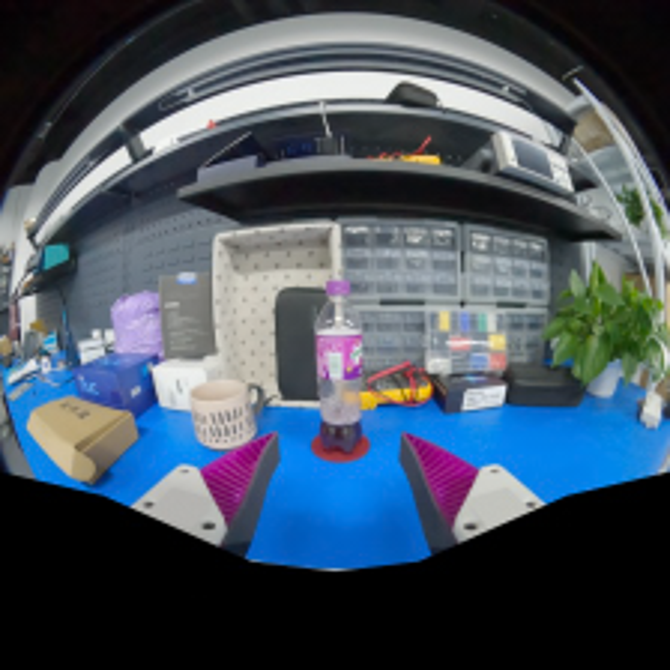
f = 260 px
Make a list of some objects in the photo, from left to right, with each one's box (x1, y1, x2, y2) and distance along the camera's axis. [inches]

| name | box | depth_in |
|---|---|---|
| purple plastic bag | [111, 290, 165, 359] | 20.0 |
| white box | [153, 356, 221, 410] | 17.7 |
| gray box | [159, 272, 215, 359] | 20.2 |
| beige mug | [191, 380, 266, 449] | 12.8 |
| beige storage basket | [212, 221, 341, 407] | 21.0 |
| red round coaster | [311, 437, 371, 464] | 13.3 |
| clear plastic organizer box | [341, 218, 461, 302] | 20.9 |
| clear plastic organizer box | [359, 308, 425, 374] | 22.0 |
| clear plastic organizer box | [425, 308, 508, 374] | 19.5 |
| clear plastic organizer box | [464, 224, 550, 305] | 20.1 |
| clear plastic organizer box | [505, 311, 547, 365] | 21.0 |

